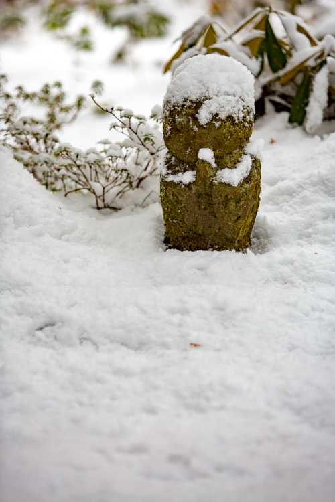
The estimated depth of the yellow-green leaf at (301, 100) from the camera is 117.8 centimeters.
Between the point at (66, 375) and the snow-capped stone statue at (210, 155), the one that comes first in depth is the point at (66, 375).
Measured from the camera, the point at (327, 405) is 61.8 centimeters away.
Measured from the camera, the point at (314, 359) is 67.0 centimeters away.
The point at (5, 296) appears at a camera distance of 73.9 centimeters.
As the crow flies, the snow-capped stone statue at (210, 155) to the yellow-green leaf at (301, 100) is 51.6 centimeters.
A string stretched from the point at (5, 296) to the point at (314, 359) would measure 46.4 centimeters.
